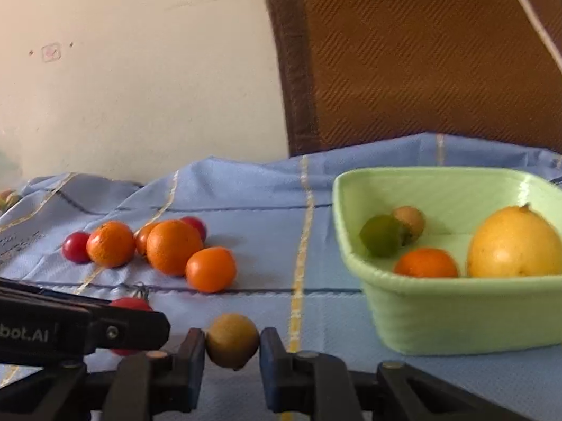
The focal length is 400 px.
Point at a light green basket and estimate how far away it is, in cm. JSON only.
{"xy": [467, 314], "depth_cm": 14.2}
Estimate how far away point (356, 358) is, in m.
0.179
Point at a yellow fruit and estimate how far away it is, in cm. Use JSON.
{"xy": [514, 242], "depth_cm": 15.7}
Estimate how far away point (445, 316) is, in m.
0.146
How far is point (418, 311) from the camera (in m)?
0.149
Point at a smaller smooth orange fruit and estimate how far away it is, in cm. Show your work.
Position in the image: (111, 247)
Edge pixels: (92, 260), (131, 231)
Size in the image = √((131 - 92)² + (260 - 231)²) = 49 px
Actual size ≈ 3.8 cm
Depth = focal length × actual size / size in the image = 400 × 3.8 / 49 = 31.0 cm
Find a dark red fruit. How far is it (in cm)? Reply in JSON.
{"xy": [73, 252], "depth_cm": 30.9}
